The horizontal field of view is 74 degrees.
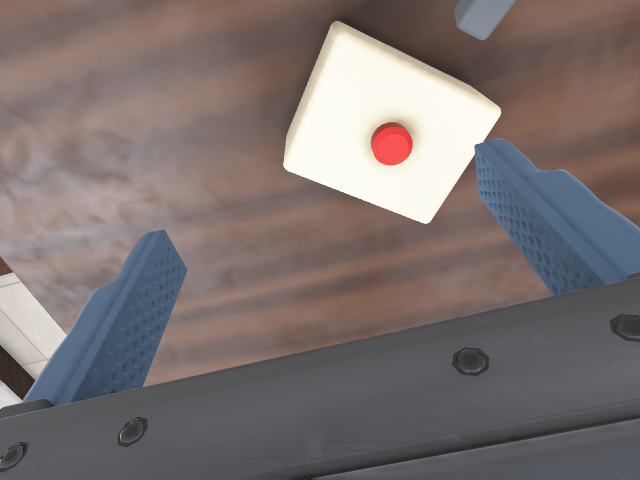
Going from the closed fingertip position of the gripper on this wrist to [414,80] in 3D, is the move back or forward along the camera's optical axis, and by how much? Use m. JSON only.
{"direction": "forward", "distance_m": 0.068}

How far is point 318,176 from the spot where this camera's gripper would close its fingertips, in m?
0.100

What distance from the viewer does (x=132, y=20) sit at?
25.1 cm

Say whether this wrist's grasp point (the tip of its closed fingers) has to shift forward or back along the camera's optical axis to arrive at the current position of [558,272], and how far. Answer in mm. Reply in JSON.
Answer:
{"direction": "back", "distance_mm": 54}

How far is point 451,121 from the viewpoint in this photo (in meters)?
0.233

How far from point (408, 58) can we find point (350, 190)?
0.081 m

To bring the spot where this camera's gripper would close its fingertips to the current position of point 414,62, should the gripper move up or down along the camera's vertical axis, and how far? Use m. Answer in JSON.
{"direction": "up", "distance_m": 0.088}

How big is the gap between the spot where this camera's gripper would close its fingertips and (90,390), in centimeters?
8.8

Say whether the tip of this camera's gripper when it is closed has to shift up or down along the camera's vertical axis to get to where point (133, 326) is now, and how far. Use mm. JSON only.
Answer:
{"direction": "down", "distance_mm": 35}

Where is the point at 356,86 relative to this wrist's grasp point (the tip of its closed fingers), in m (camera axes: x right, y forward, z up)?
(0.019, 0.069, 0.070)

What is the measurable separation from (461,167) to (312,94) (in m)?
0.096

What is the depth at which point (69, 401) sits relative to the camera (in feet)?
0.305

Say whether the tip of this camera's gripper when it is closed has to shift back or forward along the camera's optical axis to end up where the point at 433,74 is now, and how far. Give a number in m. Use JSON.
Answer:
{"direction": "forward", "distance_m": 0.071}

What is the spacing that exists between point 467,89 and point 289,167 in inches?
4.27

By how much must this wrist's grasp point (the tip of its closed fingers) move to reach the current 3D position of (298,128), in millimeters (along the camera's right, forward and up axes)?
(-12, 83, 52)

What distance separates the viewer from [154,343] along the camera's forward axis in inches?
5.10

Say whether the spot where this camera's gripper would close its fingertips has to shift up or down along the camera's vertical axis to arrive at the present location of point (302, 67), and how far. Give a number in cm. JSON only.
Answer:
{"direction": "up", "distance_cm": 9.8}

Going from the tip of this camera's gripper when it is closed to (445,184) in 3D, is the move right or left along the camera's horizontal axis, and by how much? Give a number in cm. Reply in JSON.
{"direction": "right", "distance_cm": 7.5}

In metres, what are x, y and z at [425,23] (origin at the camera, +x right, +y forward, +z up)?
(0.063, 0.256, 0.130)

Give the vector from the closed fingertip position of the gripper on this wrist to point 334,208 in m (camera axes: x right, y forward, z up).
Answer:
(0.011, 0.170, 0.014)
